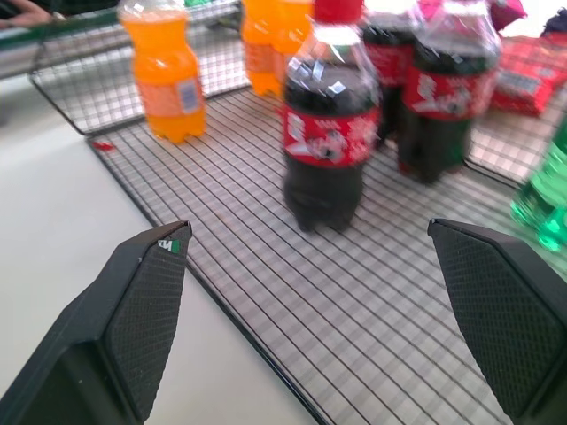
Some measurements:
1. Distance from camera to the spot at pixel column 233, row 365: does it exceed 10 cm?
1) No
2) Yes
2
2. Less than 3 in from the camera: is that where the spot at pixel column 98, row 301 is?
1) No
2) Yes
2
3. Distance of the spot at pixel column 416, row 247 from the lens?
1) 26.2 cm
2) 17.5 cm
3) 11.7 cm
1
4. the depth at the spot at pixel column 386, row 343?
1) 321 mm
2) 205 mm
2
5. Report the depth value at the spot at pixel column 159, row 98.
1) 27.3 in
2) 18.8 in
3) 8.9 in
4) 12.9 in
4
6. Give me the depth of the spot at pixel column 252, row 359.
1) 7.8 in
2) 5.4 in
1
